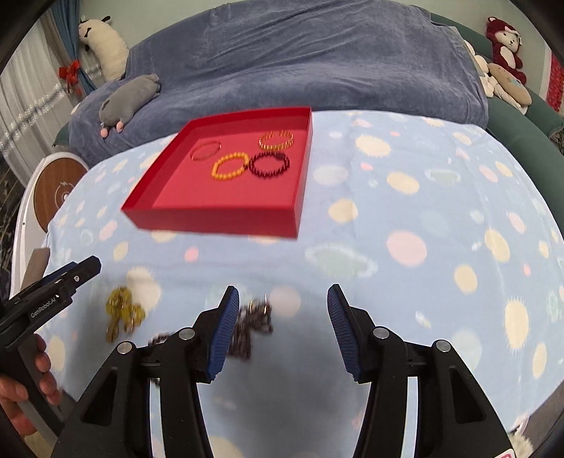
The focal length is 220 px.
Checking: how far is the spot at pixel x=392, y=240 from my camera right now?
1: 216 millimetres 2: 49 millimetres 3: 103 millimetres 4: 453 millimetres
-> 1
the depth at the spot at pixel x=197, y=314?
1: 197 millimetres 2: 327 millimetres 3: 119 millimetres
-> 1
Between the spot at pixel x=424, y=347 and the spot at pixel x=445, y=127, which is further from where the shot was taken?
1: the spot at pixel x=424, y=347 2: the spot at pixel x=445, y=127
-> 2
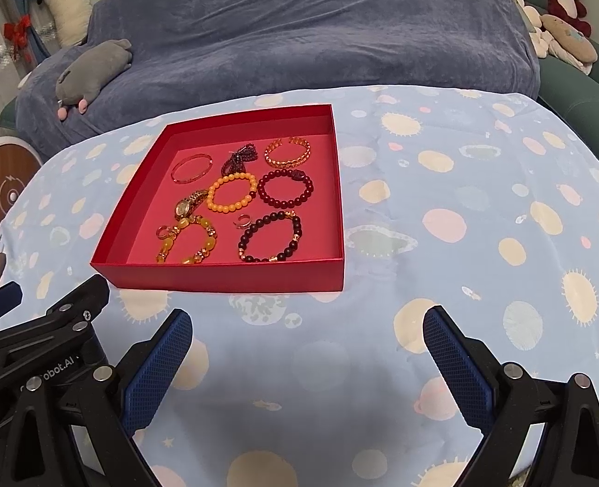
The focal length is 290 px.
Checking: how far is the spot at pixel x=230, y=114 from my camera right now?
1: 1366 millimetres 2: 365 millimetres 3: 706 millimetres 4: 2640 millimetres
-> 2
the depth at the spot at pixel x=125, y=272?
1: 119 millimetres 2: 235 millimetres
-> 2
Between the spot at pixel x=480, y=303 and the spot at pixel x=374, y=107, which is further from where the shot was taken?
1: the spot at pixel x=374, y=107 2: the spot at pixel x=480, y=303
-> 1
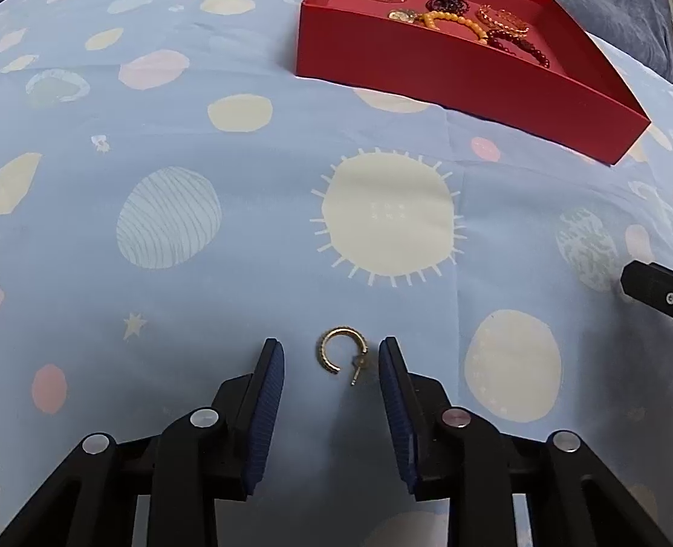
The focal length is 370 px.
Checking: how far is the spot at pixel x=66, y=196 from my camera right now?
1: 77 millimetres 2: 43 millimetres 3: 140 millimetres
-> 3
the depth at the spot at pixel x=294, y=355?
1: 43 millimetres 2: 74 millimetres 3: 225 millimetres 4: 129 millimetres
-> 4
Between the spot at pixel x=360, y=83 and the spot at pixel x=573, y=297, which is further from where the shot was taken?
1: the spot at pixel x=573, y=297 2: the spot at pixel x=360, y=83
-> 2
